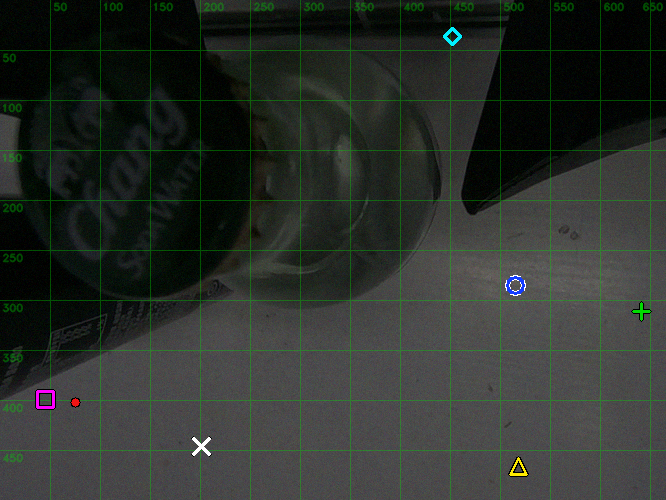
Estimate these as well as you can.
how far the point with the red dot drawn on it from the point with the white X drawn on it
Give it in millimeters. 92 mm
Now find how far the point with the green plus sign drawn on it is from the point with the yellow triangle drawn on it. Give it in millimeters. 95 mm
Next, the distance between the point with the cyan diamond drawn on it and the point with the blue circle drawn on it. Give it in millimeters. 117 mm
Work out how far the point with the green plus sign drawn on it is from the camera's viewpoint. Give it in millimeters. 180 mm
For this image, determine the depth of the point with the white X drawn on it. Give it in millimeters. 244 mm
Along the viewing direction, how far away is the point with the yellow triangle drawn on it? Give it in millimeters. 202 mm
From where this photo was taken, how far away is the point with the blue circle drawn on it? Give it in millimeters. 191 mm
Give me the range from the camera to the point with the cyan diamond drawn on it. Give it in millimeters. 182 mm
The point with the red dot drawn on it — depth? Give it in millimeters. 262 mm
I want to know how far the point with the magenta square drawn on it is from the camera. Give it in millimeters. 267 mm
